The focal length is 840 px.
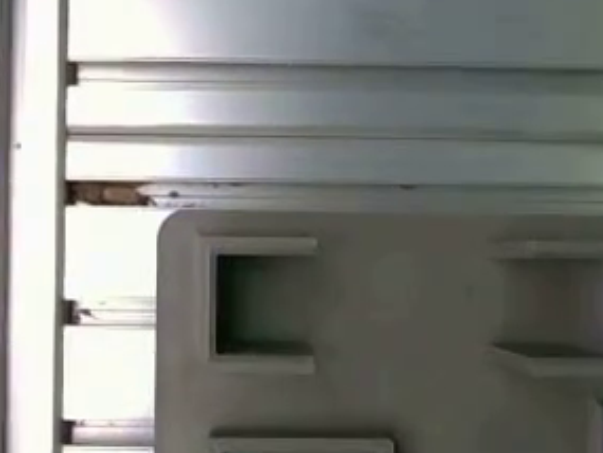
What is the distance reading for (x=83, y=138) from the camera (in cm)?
27.6

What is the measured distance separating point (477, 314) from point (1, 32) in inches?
7.19

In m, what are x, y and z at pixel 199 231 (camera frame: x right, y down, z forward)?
(-0.033, 0.002, 0.270)

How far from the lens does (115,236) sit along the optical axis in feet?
0.90

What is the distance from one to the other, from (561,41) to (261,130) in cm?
10.5

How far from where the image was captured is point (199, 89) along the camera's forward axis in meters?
0.28

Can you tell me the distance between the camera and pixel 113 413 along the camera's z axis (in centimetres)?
27.3

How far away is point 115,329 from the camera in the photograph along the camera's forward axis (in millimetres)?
274

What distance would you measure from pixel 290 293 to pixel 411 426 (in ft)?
0.19

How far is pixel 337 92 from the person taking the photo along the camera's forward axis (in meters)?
0.28

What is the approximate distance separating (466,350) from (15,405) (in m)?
0.15

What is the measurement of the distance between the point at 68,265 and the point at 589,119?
181mm

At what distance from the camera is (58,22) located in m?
0.27

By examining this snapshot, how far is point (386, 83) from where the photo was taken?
0.28 m

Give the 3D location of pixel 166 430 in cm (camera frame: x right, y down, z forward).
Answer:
(-4.4, 6.6, 26.8)

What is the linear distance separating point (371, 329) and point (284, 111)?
0.08 metres

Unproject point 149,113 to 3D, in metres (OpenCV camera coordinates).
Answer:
(-0.051, -0.038, 0.278)

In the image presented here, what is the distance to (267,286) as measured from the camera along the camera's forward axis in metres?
0.27
